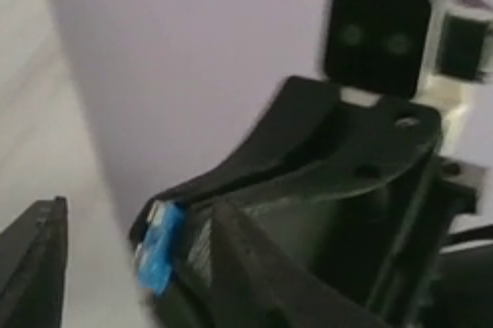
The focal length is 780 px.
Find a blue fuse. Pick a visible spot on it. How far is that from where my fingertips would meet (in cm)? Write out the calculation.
Where the fingertips would meet: pixel (104, 209), depth ≈ 15.0 cm
Blue fuse: pixel (152, 257), depth ≈ 17.1 cm
Ahead = object depth - fingertip depth = 17.1 - 15.0 = 2.1 cm
Right of the fingertips ≈ 1.0 cm
Down from the fingertips ≈ 1.3 cm
Total distance = √(ahead² + right² + down²) = √(2.1² + 1.0² + 1.3²) = 2.7 cm
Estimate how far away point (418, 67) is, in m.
0.281
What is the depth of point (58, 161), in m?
0.711
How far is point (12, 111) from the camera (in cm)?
66.1
